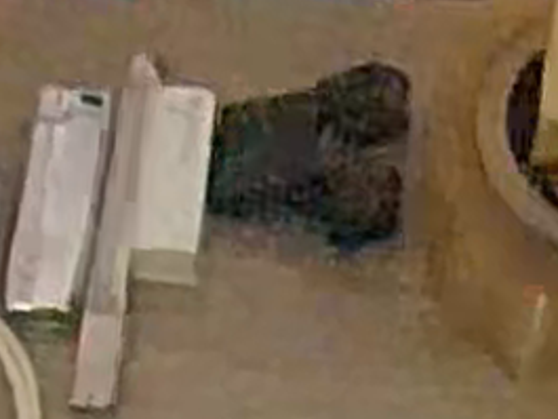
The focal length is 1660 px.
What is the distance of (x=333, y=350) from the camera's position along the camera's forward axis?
50.0 cm

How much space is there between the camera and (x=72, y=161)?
0.520 m

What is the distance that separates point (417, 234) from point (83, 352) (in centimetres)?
10.4

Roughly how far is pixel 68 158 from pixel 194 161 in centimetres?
4.2

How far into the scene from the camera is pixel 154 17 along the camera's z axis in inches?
27.85

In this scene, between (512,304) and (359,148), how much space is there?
70mm

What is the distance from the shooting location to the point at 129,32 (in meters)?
0.673

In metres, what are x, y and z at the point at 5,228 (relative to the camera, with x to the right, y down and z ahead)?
(-0.082, 0.006, 0.516)

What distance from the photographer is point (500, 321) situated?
0.485m

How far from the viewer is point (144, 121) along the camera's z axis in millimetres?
520

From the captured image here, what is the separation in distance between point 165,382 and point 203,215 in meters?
0.050

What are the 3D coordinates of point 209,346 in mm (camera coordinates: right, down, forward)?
(-20, 41, 501)

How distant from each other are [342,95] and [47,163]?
92 millimetres

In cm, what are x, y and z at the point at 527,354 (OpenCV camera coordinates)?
(7.2, 4.3, 48.3)

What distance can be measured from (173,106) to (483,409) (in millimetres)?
131

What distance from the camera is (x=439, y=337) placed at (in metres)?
0.495

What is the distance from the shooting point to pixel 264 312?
50.4cm

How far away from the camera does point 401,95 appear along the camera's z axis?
51.2 cm
